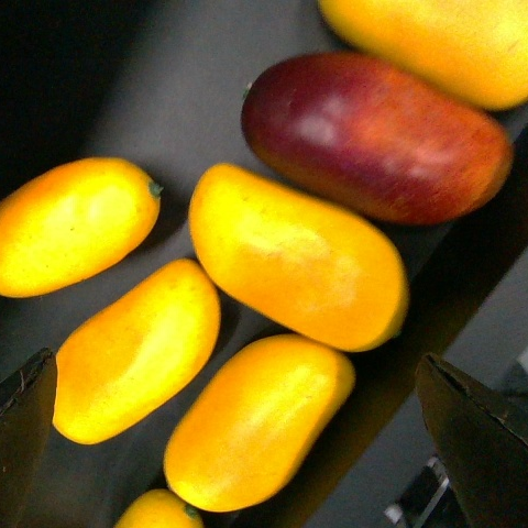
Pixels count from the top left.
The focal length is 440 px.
[request] So that the arms' paths don't cross, which object should the left-hand arm in the image handle, the yellow mango @ (257, 422) or the red mango @ (376, 136)?
[reply] the yellow mango
[request] To swap the places of the red mango @ (376, 136) and the yellow mango @ (257, 422), which way in the image must the yellow mango @ (257, 422) move, left or right?
[reply] right
